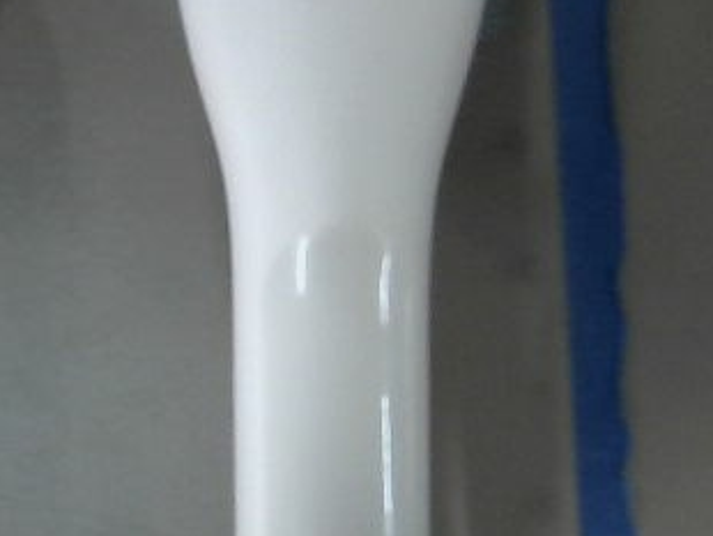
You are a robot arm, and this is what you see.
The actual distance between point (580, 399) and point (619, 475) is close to 1.6 centimeters.
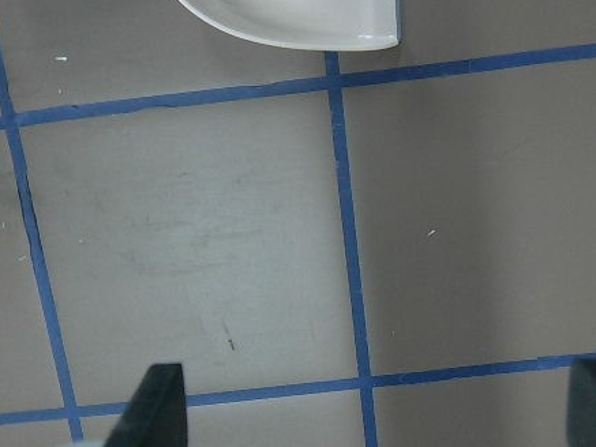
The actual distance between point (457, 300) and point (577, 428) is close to 36.2 centimeters.
